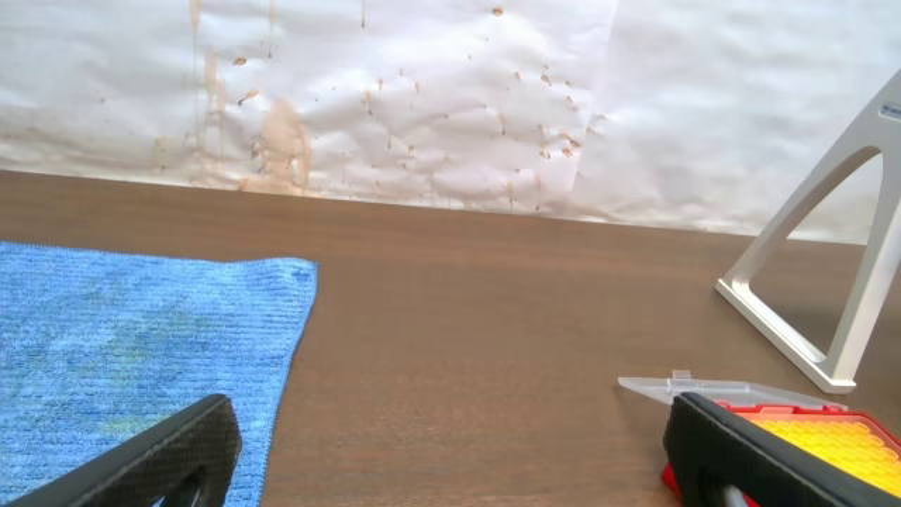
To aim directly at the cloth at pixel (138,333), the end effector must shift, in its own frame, down.
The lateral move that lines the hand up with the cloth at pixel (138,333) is 24.2 cm to the left.
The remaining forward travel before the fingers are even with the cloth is 19.4 cm.
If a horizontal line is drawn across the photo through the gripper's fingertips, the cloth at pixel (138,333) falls above it.
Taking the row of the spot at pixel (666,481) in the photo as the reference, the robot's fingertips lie above it.
